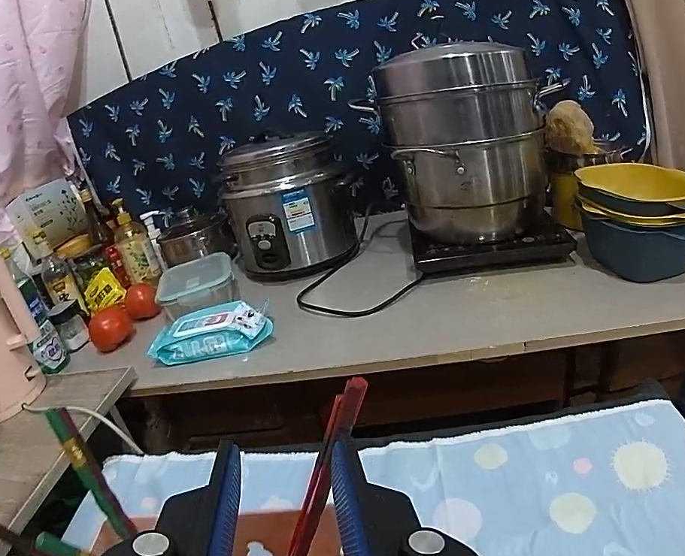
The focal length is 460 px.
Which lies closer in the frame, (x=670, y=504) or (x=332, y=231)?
(x=670, y=504)

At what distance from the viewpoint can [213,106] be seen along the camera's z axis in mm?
1056

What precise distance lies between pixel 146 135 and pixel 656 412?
3.970 ft

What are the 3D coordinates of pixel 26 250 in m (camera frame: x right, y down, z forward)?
(-0.761, -0.091, 0.950)

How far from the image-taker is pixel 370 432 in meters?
0.76

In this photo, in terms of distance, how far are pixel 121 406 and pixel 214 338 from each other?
236mm

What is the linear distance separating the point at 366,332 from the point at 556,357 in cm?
31.8

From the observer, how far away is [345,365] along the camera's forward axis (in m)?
0.59

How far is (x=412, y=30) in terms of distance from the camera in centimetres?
94.0

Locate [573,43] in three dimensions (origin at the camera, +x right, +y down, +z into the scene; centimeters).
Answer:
(53.0, -53.9, 86.4)

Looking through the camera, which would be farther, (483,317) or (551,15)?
(551,15)

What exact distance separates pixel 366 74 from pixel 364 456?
0.84 metres

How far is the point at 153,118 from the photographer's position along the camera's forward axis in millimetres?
1079

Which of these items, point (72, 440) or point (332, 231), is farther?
point (332, 231)

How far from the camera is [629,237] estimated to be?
0.60m

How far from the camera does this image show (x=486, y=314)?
2.101 feet

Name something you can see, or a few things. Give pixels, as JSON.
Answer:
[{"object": "red chopsticks", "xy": [319, 488]}]

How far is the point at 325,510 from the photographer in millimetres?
237
